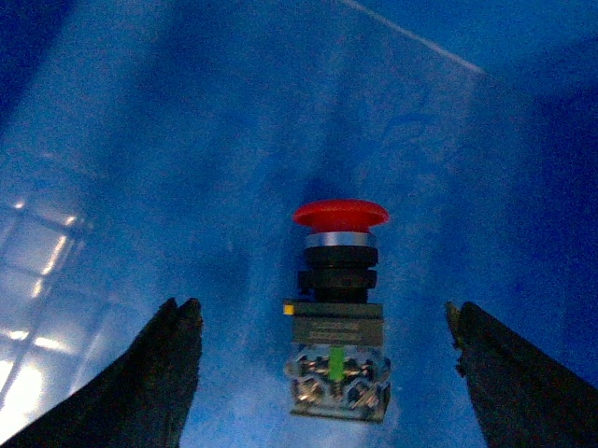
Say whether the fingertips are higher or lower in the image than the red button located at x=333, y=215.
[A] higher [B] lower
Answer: [B]
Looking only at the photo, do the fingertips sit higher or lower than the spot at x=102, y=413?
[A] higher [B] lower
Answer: [A]
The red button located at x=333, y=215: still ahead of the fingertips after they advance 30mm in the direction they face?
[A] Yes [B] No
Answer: [A]
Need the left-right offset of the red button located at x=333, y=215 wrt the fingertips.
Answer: right by 6mm
